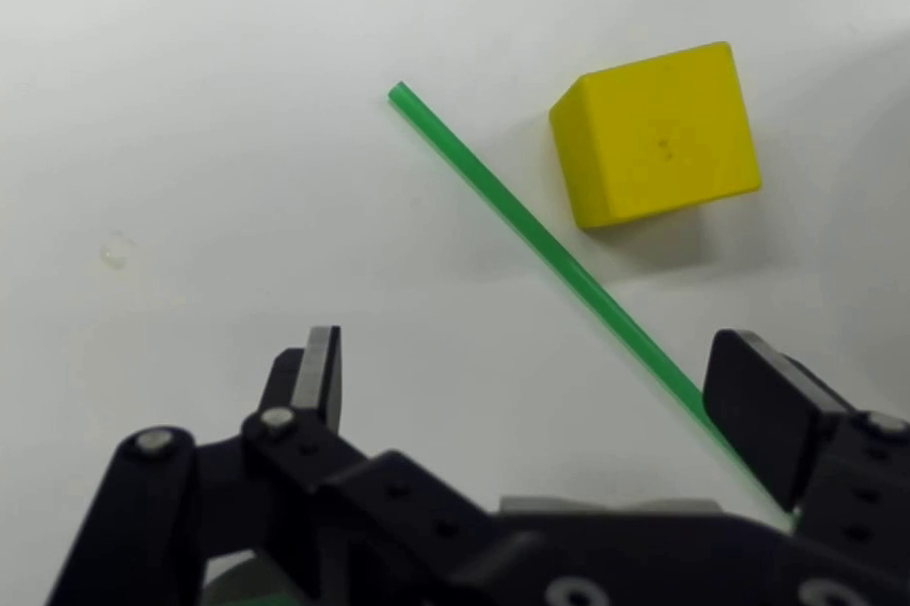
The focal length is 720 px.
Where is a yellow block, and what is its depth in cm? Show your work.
Location: (647, 118)
Edge pixels: (635, 63), (670, 209)
Size in the image = sqrt((670 - 635)^2 + (209 - 63)^2) = 150 px
Actual size ≈ 4.9 cm
Depth = focal length * actual size / size in the image = 720 * 4.9 / 150 = 23.5 cm
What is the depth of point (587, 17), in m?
0.281
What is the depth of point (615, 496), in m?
0.289
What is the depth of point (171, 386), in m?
0.293
